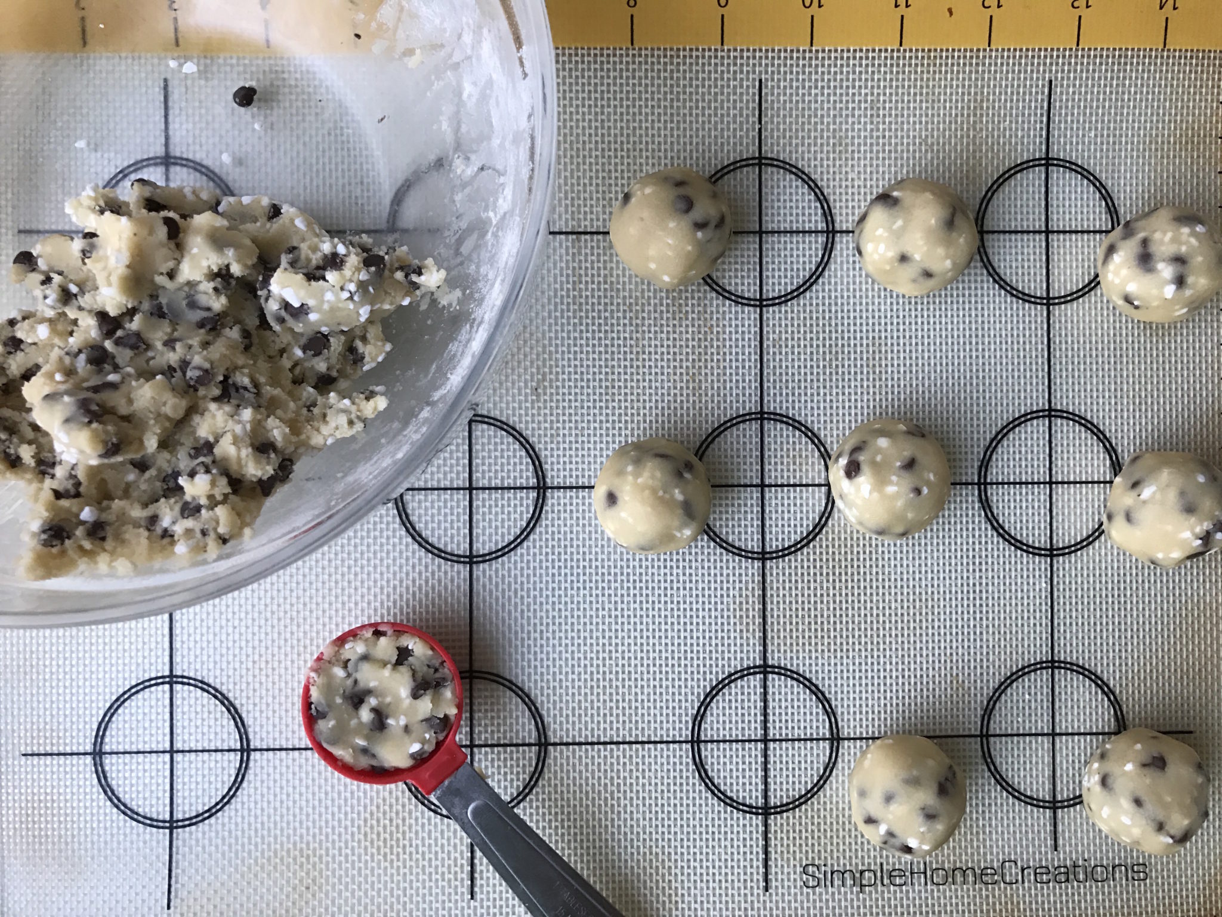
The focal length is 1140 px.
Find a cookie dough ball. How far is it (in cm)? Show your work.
Pixel: (1147, 791)
Edge pixels: (1091, 756), (1200, 825)
Span in pixels = sqrt((1200 - 1091)**2 + (825 - 756)**2) = 129 px
Physical span ~ 3.5 cm
Depth = focal length * physical span / span in pixels = 1140 * 3.5 / 129 = 30.9 cm
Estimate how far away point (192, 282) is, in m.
0.255
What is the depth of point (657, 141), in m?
0.321
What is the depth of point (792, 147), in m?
0.323
